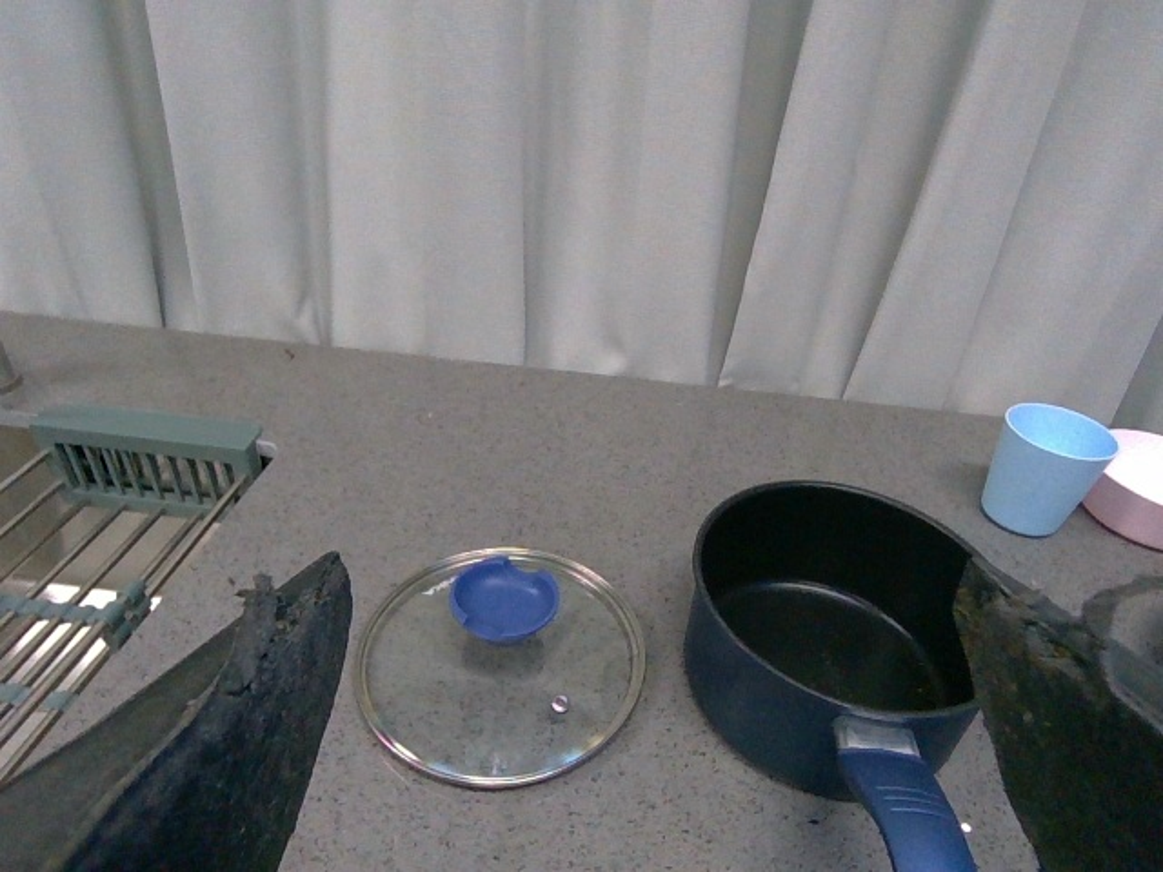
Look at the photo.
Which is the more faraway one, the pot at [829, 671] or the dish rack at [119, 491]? the dish rack
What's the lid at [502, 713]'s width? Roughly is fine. 16 cm
